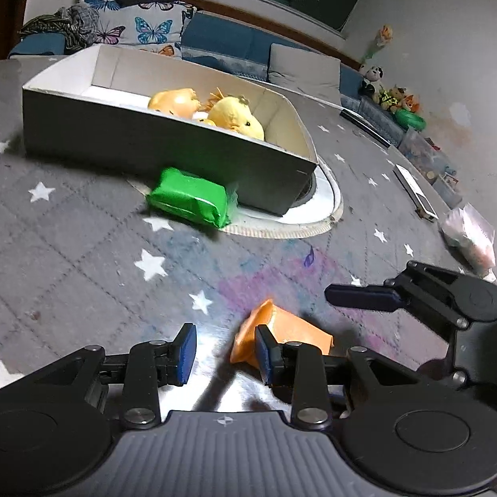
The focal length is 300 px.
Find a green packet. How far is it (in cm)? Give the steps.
Position in the image: (200, 201)
Edge pixels: (158, 185), (227, 211)
Span in the image = sqrt((227 - 158)^2 + (211 - 185)^2) = 74 px
Actual span ≈ 6.0 cm
Distance from the camera = focal length * actual span / span in the image = 300 * 6.0 / 74 = 24.3 cm
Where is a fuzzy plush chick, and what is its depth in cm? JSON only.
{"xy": [229, 113], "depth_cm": 31.2}
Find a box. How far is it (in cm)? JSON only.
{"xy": [83, 111], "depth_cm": 20.1}
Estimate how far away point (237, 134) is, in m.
0.23
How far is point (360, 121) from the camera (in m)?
0.69
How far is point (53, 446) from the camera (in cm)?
4.3
